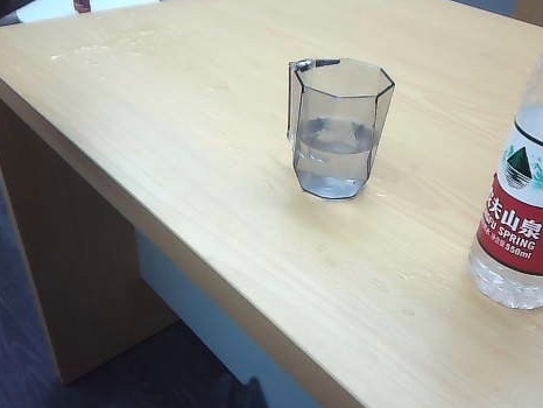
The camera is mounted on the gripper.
(1) Find the distance between point (76, 292) and the camera. Give it in centimetres. A rough figure will do.
Solution: 111cm.
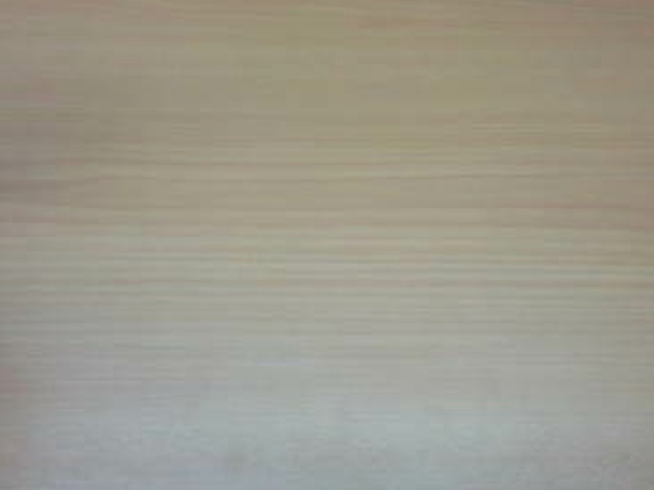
(2) Find the distance between point (275, 404) and the camera. Give it in centimetres. A rough figure will do.
Solution: 25cm.
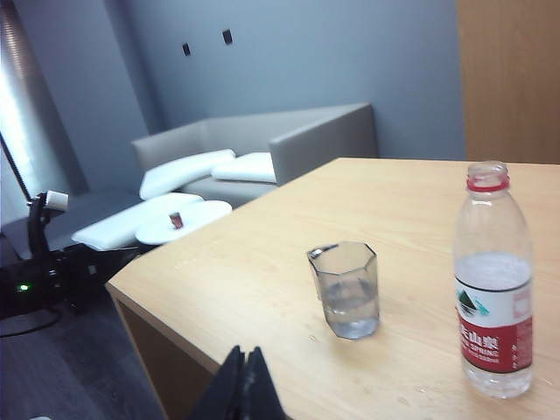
(3) Find the distance between point (532, 218) and the camera. Give it in centimetres. A rough figure will do.
Solution: 68cm.
